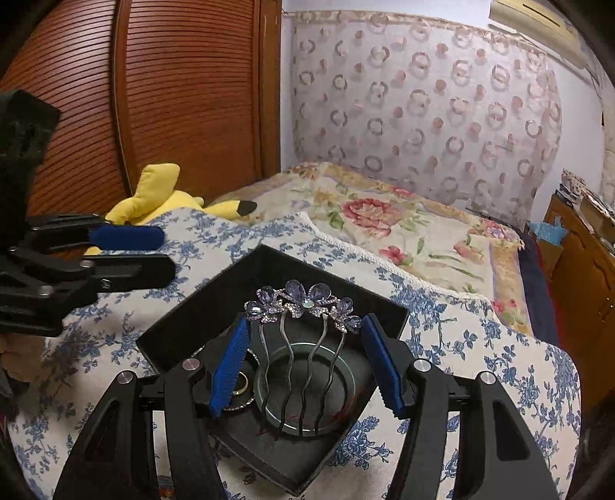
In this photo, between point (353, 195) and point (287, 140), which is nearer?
point (353, 195)

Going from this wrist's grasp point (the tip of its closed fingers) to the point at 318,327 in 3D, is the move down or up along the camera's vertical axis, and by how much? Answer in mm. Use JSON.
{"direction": "down", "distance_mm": 21}

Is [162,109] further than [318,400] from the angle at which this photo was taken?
Yes

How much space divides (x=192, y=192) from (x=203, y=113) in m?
0.350

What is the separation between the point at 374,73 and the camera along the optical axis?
1.361 metres

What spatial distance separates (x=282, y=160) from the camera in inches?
84.75

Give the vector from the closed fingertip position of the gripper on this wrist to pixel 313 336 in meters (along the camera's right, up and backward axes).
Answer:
(0.005, -0.027, -0.059)

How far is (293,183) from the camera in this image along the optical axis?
3.656 feet

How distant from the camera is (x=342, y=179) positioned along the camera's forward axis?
47.21 inches

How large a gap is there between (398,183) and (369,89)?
32.57 inches

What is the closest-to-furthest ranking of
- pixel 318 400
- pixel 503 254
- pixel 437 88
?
pixel 318 400 < pixel 503 254 < pixel 437 88

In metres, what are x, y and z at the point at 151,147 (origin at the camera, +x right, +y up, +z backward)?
(-0.560, 0.404, -0.649)

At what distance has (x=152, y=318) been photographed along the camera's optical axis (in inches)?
7.67

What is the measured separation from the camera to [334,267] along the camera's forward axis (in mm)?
257

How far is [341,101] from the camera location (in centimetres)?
162.5

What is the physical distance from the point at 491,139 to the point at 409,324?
6.107ft

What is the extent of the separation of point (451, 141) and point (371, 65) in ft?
2.789

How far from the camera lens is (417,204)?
1050 mm

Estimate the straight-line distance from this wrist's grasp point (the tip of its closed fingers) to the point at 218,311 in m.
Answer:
0.082

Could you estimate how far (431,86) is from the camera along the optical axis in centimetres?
121.1

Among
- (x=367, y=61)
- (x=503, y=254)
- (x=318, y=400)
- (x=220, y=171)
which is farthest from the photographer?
(x=367, y=61)

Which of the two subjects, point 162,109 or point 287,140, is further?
point 287,140

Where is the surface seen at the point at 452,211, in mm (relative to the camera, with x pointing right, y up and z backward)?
(732, 240, -1012)

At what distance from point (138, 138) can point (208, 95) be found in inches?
14.36

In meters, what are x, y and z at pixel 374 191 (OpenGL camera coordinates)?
(0.351, 0.350, -1.147)

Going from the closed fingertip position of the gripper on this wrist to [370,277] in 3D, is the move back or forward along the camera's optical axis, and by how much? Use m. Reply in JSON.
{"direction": "forward", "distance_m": 0.117}

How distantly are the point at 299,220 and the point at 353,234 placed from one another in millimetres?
197
